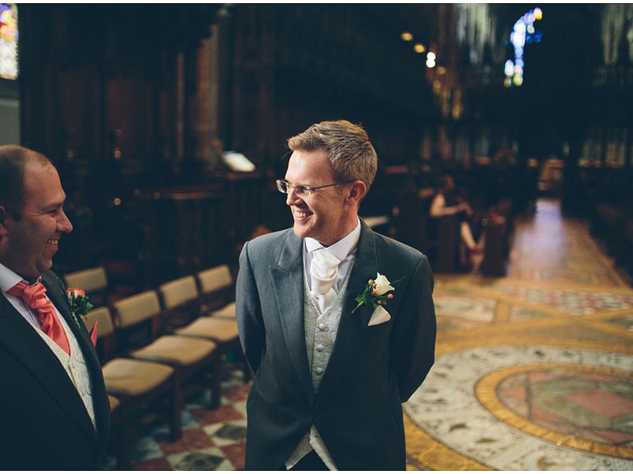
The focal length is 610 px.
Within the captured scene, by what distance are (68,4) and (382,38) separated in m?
12.3

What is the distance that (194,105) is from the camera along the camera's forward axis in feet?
36.4

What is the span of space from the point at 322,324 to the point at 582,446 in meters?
2.96

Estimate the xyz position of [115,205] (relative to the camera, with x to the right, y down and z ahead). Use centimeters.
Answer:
(-201, -32, 609)

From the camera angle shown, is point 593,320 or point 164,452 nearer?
point 164,452

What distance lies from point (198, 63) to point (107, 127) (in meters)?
4.03

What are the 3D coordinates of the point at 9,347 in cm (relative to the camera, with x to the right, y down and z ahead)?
(-64, 23, 127)

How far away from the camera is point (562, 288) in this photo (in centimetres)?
864

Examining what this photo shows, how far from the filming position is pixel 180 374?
387 cm

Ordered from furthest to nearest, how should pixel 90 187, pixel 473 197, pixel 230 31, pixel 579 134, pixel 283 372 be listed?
pixel 579 134 → pixel 473 197 → pixel 230 31 → pixel 90 187 → pixel 283 372

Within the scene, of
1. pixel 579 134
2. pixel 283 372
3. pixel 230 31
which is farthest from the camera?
pixel 579 134

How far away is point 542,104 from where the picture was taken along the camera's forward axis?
22.8 m

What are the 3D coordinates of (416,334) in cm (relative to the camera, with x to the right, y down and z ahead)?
(29, 28, 176)

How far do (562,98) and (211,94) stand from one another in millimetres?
14648

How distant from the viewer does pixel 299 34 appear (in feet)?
42.4

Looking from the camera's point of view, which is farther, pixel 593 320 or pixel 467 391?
pixel 593 320

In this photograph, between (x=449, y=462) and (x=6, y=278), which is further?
(x=449, y=462)

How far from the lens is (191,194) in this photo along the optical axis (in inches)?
258

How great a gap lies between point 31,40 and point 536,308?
7290 mm

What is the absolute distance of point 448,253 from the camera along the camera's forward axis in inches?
387

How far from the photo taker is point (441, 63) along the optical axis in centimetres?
2206

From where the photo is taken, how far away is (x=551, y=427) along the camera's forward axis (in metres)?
4.15

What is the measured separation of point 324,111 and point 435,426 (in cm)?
1183
